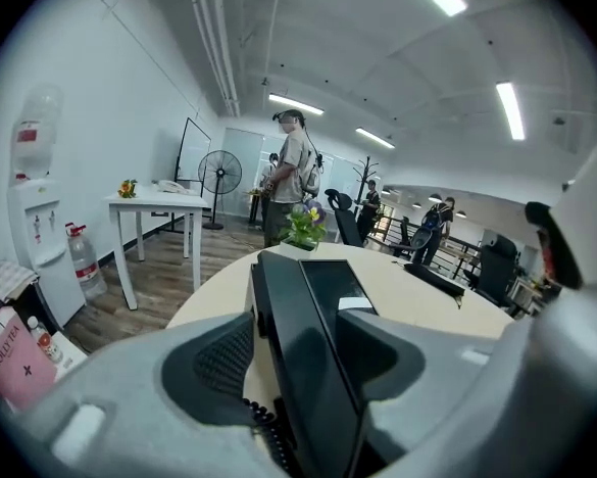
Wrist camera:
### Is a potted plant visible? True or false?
True.

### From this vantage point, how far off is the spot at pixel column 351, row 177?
4.84 m.

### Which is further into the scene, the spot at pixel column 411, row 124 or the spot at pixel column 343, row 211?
The spot at pixel column 411, row 124.

